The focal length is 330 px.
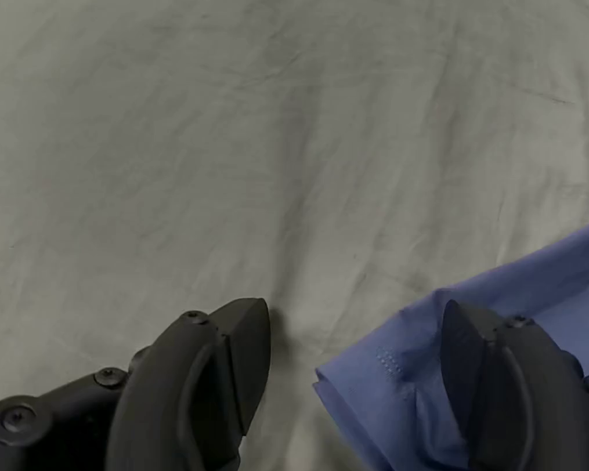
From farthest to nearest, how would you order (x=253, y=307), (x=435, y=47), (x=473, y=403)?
(x=435, y=47) > (x=253, y=307) > (x=473, y=403)

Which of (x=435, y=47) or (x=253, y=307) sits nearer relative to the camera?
(x=253, y=307)

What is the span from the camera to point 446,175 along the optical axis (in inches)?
4.91

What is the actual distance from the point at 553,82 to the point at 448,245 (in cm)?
12.3

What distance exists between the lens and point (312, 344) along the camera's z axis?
4.55 inches

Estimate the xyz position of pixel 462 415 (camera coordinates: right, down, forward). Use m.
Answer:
(0.048, 0.059, 0.086)

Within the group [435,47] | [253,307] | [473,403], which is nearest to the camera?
[473,403]

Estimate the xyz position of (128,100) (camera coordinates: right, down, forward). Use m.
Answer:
(-0.084, -0.060, 0.141)

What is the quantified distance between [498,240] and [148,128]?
0.522 feet

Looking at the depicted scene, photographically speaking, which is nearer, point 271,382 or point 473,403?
point 473,403

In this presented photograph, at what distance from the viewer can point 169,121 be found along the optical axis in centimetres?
13.7

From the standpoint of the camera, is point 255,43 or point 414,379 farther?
point 255,43

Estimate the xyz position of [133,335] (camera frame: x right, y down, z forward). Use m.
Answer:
(-0.063, 0.041, 0.119)

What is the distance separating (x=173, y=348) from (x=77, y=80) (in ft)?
0.512

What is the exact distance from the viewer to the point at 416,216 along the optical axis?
0.122 m

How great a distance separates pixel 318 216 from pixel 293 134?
37mm

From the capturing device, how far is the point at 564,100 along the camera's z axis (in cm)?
12.8

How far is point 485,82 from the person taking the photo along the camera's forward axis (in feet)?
0.437

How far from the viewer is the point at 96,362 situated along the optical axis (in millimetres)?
117

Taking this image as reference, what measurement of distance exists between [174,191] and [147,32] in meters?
0.100

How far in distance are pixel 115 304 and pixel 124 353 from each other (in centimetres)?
1.9

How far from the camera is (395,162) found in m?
0.127

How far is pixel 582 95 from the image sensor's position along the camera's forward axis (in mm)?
128
